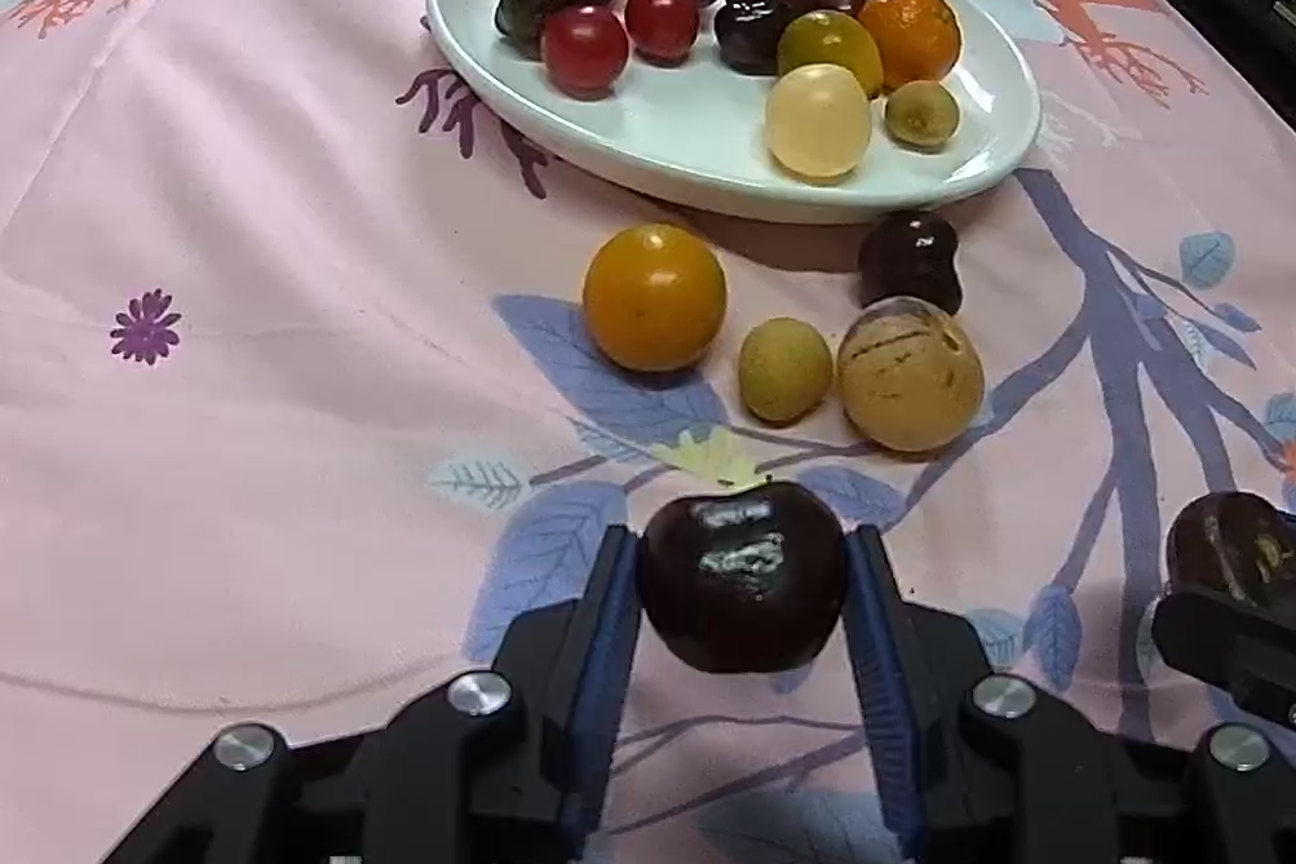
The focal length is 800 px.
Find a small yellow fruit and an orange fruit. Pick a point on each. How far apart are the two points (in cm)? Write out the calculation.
Small yellow fruit: at (784, 367), depth ≈ 20.5 cm
Orange fruit: at (655, 296), depth ≈ 19.9 cm
Difference in the image plane ≈ 3.7 cm
Depth difference = 20.5 - 19.9 = 0.6 cm
Straight-line distance = sqrt(difference in the image plane^2 + depth difference^2) = sqrt(3.7^2 + 0.6^2) = 3.7 cm
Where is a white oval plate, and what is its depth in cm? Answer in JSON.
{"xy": [688, 132], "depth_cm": 28.0}
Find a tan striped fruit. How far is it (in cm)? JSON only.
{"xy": [910, 377], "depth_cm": 19.5}
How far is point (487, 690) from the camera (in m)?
0.078
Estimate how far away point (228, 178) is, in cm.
22.5
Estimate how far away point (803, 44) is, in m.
0.284
